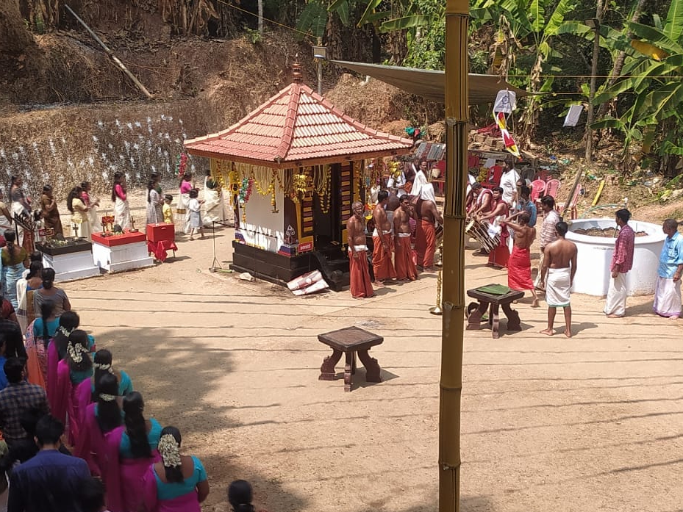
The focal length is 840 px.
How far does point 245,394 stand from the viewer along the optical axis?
9224 millimetres

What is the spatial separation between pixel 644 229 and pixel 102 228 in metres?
9.95

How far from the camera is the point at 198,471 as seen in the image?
4.95m

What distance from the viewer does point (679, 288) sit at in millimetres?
11818

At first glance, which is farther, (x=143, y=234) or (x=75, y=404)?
(x=143, y=234)

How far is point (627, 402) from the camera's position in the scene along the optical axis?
8.88 m

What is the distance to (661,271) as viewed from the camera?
11809 mm

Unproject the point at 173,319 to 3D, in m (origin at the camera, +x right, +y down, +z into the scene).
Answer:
(-2.41, 0.92, 12.00)

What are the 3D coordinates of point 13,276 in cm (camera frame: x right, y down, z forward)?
(-429, 27, 1097)

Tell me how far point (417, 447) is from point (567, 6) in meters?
16.2

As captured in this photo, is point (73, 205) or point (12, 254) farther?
point (73, 205)

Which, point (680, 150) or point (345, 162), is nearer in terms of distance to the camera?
point (345, 162)

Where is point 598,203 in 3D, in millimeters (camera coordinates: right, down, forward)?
(6011, -1215, 19998)

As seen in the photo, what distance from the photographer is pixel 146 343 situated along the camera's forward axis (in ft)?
35.8

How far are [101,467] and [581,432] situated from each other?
4683 mm

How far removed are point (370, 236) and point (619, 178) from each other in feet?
31.1

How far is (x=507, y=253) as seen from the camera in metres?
14.7

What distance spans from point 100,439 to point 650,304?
9338 millimetres

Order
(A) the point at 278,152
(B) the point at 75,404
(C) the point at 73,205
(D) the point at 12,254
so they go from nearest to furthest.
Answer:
(B) the point at 75,404
(D) the point at 12,254
(A) the point at 278,152
(C) the point at 73,205

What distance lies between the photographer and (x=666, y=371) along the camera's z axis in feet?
32.0

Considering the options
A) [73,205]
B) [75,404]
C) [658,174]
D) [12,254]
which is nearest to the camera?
[75,404]

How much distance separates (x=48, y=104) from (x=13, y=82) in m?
1.07

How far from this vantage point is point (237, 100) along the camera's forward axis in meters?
27.3
